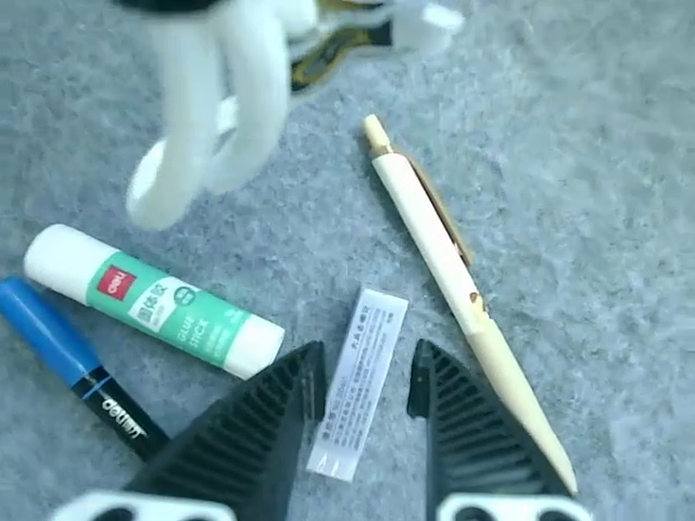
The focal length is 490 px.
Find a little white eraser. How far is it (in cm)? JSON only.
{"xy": [359, 392], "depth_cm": 15.4}
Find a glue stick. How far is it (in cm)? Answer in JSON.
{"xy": [151, 309], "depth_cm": 15.0}
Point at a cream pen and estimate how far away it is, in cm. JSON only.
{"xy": [450, 282], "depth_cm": 15.8}
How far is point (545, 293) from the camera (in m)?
0.165
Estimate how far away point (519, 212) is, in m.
0.166
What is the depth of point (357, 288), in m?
0.167
